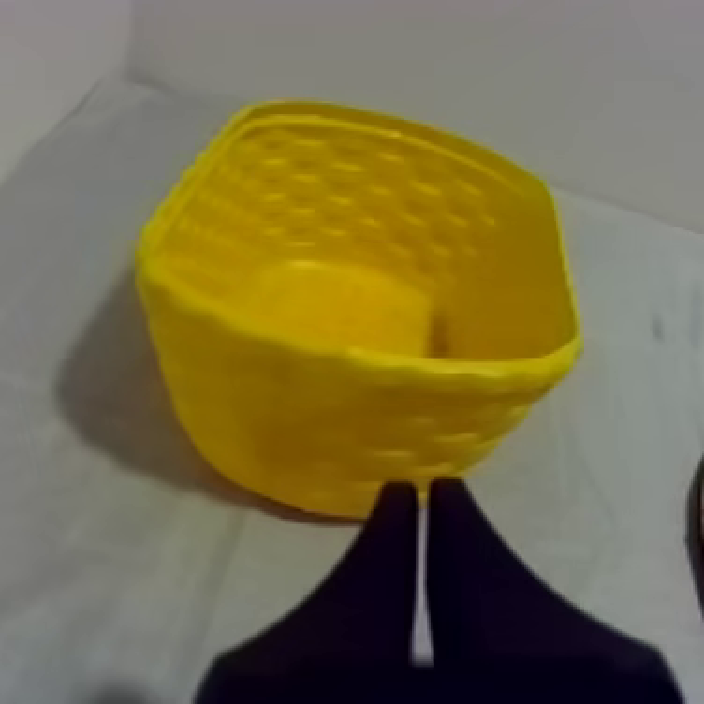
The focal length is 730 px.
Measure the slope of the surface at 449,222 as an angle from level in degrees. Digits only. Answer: 81
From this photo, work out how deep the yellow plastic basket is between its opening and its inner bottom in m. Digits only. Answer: 0.111
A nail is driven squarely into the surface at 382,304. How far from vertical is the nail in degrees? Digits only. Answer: 3
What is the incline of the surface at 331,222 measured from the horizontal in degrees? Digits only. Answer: 80
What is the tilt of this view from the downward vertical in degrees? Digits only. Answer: 50
